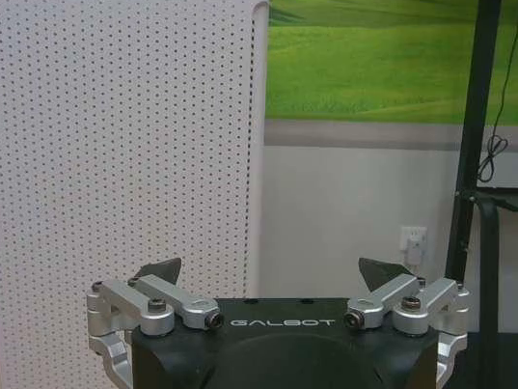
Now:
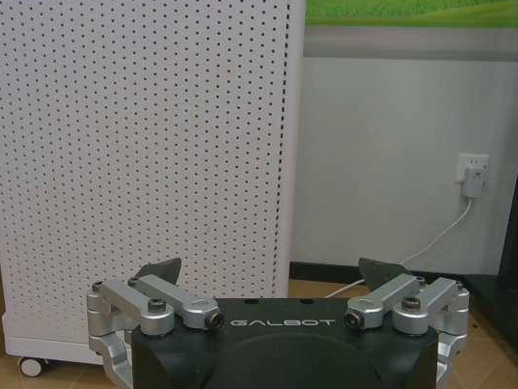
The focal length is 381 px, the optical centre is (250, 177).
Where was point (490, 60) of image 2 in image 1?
[422, 149]
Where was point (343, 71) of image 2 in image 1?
[301, 158]
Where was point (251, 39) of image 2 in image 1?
[219, 177]
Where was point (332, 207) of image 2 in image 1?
[294, 273]
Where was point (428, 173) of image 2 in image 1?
[376, 242]
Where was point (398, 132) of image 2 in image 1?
[349, 209]
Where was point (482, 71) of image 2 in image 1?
[416, 158]
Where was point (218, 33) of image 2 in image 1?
[192, 172]
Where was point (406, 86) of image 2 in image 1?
[354, 170]
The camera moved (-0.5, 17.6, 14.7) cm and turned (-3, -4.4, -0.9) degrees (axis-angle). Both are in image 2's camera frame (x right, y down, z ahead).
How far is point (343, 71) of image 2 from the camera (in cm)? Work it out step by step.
Match in image 1: (301, 158)
Lens distortion: small
Corrected for the turn = (301, 158) rotated by (3, 4.4, 0.9) degrees = (332, 139)
Shift in y = 139 - 71 = 68 px
Pixels from centre = 139 - 177 = -38 px
Depth = (focal length · move down - pixels from centre · move ahead) / shift = (381 · 17.6 - (-38) · 14.7) / 68 = (6705.6 - (-558.6)) / 68 = 7264.2 / 68 = 106.8 cm
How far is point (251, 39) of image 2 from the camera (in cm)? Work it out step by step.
Match in image 1: (219, 177)
Lens distortion: small
Corrected for the turn = (219, 177) rotated by (3, 4.4, 0.9) degrees = (248, 157)
Shift in y = 157 - 39 = 118 px
Pixels from centre = 157 - 177 = -20 px
Depth = (focal length · move down - pixels from centre · move ahead) / shift = (381 · 17.6 - (-20) · 14.7) / 118 = (6705.6 - (-294)) / 118 = 6999.6 / 118 = 59.3 cm
